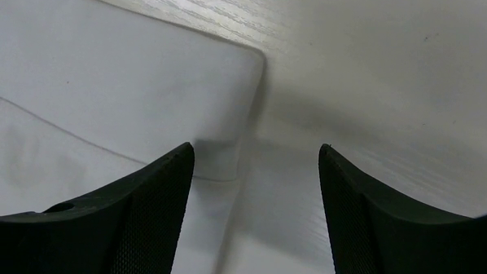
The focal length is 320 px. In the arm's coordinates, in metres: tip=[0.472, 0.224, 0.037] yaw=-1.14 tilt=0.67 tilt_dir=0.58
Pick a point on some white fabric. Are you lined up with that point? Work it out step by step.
White fabric: at (107, 86)
Going straight down, the gripper lands at: (260, 139)
Error right in the picture: about -0.081 m
Error up in the picture: about 0.026 m
Picture right, in the arm's axes = (cos(yaw), sin(yaw)) = (cos(-1.14), sin(-1.14)) = (0.418, -0.909)
Picture up, in the arm's axes = (-sin(yaw), cos(yaw)) = (0.909, 0.418)
Move = error right * picture right + error up * picture up = -0.081 * (0.418, -0.909) + 0.026 * (0.909, 0.418) = (-0.010, 0.084) m
Goal = tip + move = (0.472, 0.224) + (-0.010, 0.084) = (0.462, 0.308) m
Length of the move = sqrt((-0.010)^2 + 0.084^2) = 0.085 m
Lined up (within 0.02 m)? 0.085 >= 0.02, so no
